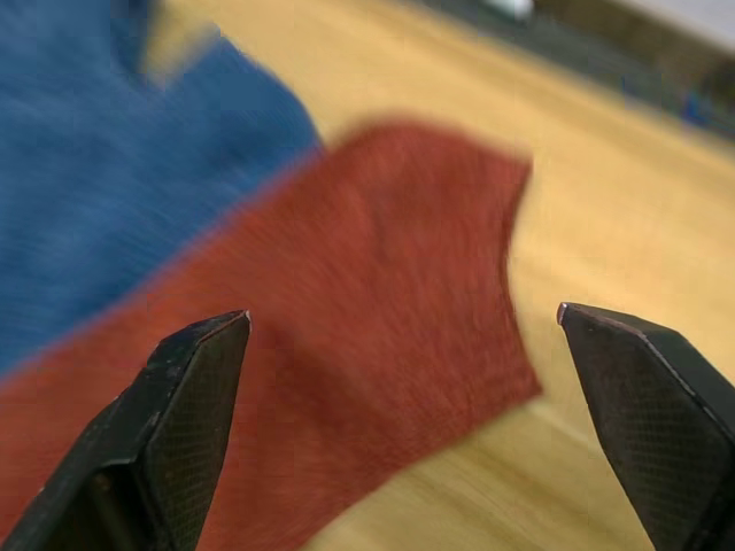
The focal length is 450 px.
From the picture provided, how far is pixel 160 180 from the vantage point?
0.463 feet

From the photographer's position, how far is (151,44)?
0.16 metres

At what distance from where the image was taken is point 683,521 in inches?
2.49

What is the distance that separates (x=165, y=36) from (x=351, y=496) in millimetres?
169

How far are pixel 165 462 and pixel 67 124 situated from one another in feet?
0.46

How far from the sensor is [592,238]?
0.13m

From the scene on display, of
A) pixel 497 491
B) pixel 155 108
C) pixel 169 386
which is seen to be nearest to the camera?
pixel 169 386

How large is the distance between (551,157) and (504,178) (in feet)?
0.06

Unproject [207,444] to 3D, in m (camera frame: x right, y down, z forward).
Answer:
(-0.027, 0.029, 0.076)

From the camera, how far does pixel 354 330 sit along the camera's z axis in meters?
0.12

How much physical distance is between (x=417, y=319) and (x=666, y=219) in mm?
83

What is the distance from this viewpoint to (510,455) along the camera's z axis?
0.12 metres

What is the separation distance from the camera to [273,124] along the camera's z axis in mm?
147

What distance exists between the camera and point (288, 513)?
0.366 feet

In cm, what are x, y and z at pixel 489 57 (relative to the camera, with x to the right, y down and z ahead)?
(4.2, -7.4, 15.2)

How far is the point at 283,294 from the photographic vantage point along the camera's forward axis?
0.12 m

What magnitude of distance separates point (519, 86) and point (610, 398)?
107mm

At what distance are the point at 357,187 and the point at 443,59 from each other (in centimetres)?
5.9

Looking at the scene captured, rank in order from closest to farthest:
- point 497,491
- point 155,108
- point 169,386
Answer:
point 169,386 < point 497,491 < point 155,108

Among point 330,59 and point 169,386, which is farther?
point 330,59

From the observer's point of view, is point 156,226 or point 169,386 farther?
point 156,226

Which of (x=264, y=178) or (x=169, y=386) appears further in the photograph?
(x=264, y=178)

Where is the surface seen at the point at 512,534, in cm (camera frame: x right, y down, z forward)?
(3.6, 6.6, 11.2)
